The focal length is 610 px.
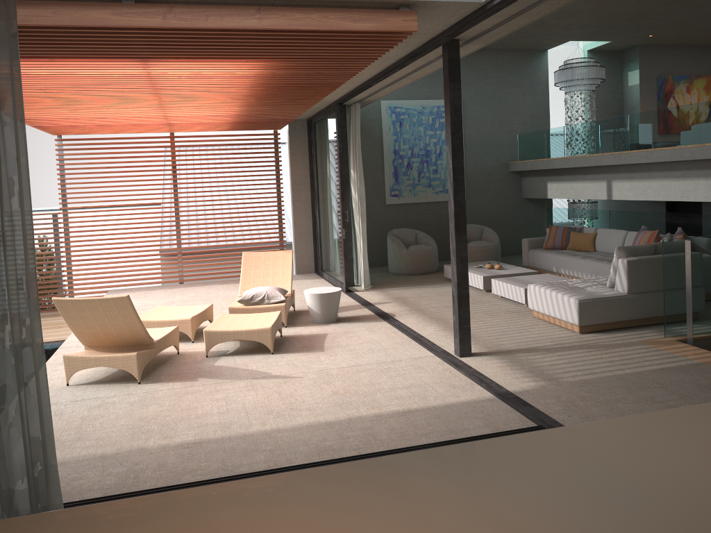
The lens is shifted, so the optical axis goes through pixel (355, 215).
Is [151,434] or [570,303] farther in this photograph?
[570,303]

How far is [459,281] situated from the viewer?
225 inches

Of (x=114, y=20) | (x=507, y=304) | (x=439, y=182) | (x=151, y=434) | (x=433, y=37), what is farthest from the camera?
(x=439, y=182)

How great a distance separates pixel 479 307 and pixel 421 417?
12.1 ft

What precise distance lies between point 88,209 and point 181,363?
1448 cm

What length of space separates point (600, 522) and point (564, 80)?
12.4 meters

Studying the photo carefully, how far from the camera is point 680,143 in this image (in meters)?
8.57

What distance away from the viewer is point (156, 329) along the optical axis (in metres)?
6.39

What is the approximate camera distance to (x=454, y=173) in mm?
5660

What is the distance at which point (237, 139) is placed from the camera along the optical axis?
1149 centimetres

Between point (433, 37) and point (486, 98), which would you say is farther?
point (486, 98)

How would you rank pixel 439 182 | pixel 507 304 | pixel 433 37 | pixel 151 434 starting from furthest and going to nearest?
pixel 439 182 → pixel 507 304 → pixel 433 37 → pixel 151 434

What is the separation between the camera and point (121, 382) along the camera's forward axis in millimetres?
5542

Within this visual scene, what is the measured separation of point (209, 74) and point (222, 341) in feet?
8.65

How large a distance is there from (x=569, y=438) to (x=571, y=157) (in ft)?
31.4

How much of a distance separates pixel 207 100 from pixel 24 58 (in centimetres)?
275

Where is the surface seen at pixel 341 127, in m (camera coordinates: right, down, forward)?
(-0.22, -1.41, 9.85)

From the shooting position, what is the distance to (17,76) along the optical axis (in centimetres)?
297

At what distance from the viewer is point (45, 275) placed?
11.3 metres

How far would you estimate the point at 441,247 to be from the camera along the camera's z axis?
41.2 feet

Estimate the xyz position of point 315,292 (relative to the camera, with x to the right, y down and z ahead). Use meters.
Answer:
(-0.49, 0.94, 7.48)

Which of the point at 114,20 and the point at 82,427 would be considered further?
the point at 82,427

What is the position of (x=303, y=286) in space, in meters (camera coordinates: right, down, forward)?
(-0.88, 1.21, 10.39)
